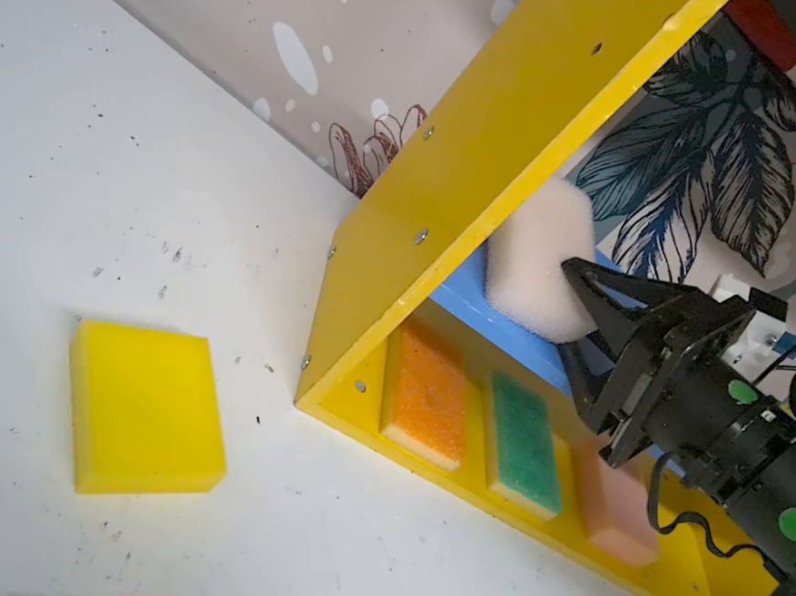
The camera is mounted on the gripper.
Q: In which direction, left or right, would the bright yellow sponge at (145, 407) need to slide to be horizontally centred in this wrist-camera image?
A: Right
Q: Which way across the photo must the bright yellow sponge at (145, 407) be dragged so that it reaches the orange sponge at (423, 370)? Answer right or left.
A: Right
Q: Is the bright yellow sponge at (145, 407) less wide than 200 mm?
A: Yes
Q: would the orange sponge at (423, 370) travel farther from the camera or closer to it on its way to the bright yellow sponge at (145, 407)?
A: Closer
